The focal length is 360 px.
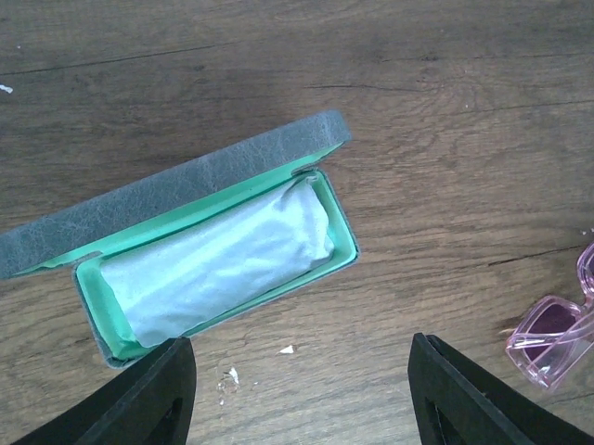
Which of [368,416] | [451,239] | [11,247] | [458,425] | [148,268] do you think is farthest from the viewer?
[451,239]

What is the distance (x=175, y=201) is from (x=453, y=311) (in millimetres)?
198

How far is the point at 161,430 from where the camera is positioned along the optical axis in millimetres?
78

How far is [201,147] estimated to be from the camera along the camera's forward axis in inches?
9.41

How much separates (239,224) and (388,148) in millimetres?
117

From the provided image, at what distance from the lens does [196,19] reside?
0.248 metres

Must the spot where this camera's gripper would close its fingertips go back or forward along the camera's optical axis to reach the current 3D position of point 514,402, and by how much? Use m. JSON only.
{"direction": "back", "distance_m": 0.037}

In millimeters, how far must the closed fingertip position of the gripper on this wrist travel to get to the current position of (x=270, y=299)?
127

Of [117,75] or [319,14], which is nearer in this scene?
[117,75]

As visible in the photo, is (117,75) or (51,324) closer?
(51,324)

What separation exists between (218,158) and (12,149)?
16.0cm

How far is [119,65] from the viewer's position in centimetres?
23.7

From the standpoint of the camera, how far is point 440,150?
0.261m

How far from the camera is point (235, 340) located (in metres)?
0.229

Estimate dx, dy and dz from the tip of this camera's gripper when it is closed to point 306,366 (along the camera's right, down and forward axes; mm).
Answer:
(3, 56, 138)

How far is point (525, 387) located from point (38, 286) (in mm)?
326

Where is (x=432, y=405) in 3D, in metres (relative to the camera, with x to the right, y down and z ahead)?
(0.029, 0.040, 0.080)

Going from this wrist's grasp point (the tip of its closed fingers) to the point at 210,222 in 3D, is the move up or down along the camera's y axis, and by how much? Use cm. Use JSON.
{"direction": "up", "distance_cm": 3.7}

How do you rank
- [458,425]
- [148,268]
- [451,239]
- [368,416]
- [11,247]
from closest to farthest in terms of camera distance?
[458,425] → [11,247] → [148,268] → [368,416] → [451,239]

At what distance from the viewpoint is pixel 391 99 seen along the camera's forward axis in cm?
26.0

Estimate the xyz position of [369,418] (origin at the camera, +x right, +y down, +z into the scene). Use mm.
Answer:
(45, 126, 235)

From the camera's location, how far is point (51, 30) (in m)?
0.234

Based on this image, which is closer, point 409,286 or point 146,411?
point 146,411

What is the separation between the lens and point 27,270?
143mm

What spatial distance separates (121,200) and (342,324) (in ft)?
0.511

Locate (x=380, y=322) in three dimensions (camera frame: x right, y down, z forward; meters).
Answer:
(0.053, 0.064, 0.243)

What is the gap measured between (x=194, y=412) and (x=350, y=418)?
0.323ft
